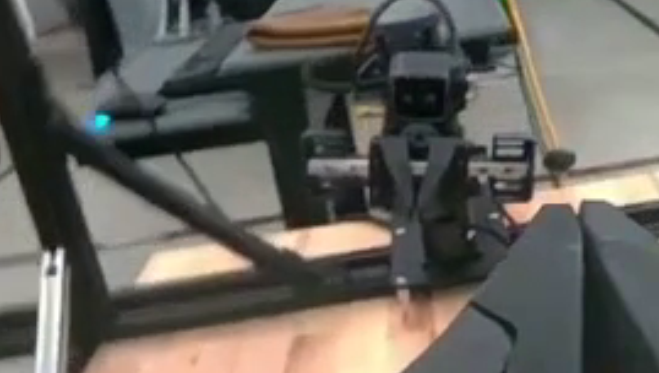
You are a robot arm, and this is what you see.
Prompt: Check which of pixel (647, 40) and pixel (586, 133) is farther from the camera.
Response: Pixel (647, 40), I'd say.

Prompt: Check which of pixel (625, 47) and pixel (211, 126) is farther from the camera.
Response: Pixel (625, 47), I'd say.

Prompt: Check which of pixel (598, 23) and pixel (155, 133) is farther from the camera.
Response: Pixel (598, 23), I'd say.

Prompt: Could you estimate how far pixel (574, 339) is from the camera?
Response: Looks like 0.07 metres.

